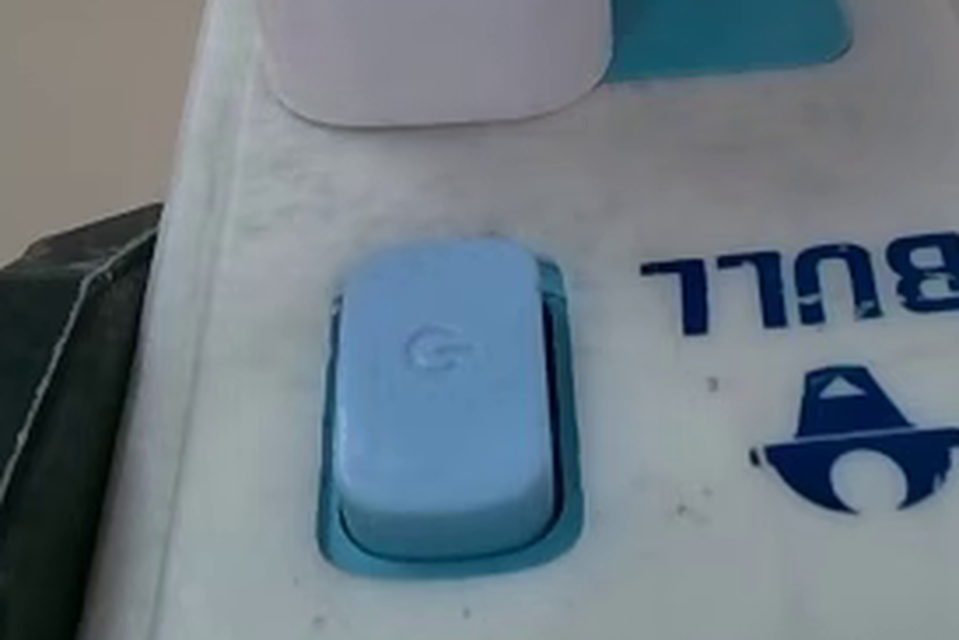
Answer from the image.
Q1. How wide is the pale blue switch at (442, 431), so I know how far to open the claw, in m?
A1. Approx. 0.011 m

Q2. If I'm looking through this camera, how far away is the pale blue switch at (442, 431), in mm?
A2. Approx. 69 mm

